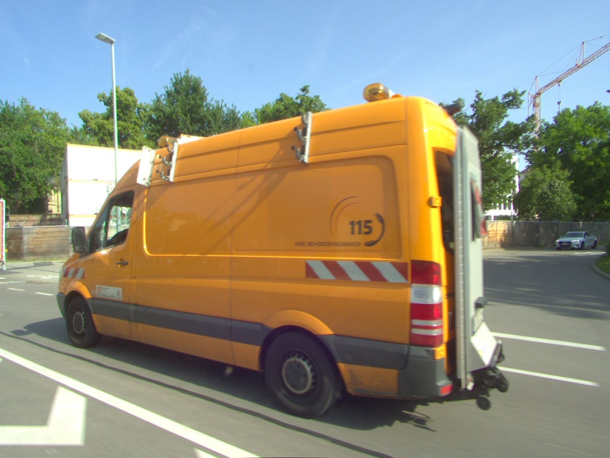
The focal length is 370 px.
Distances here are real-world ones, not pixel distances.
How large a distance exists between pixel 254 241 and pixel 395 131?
1518 mm

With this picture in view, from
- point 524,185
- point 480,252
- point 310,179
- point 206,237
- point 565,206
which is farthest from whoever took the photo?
point 524,185

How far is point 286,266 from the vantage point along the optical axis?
126 inches

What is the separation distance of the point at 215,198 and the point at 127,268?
5.22 ft

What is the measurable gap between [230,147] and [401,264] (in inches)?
81.2

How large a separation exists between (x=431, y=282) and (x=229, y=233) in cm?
190

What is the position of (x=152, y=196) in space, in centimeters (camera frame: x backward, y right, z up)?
(-430, -179, 37)

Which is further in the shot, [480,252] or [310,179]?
[310,179]

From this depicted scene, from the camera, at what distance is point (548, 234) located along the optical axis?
35.0 meters

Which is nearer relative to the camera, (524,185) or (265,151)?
(265,151)

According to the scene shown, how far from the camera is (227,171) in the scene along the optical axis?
370 cm

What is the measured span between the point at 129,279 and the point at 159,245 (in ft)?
2.19

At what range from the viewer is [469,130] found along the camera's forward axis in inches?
122

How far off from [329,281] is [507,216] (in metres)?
1.37

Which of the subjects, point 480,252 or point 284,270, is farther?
point 284,270

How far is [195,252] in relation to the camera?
382 centimetres

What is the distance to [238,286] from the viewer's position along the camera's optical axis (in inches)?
136

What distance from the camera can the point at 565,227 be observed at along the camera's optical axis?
36130 mm

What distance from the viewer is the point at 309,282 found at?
10.1ft

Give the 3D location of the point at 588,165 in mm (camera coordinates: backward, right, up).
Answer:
(-49075, 35283, 7659)

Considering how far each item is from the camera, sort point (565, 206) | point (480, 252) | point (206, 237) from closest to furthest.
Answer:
point (480, 252) → point (206, 237) → point (565, 206)

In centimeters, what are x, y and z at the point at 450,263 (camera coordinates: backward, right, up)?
(-259, 98, -23)

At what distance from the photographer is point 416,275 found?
2.55 metres
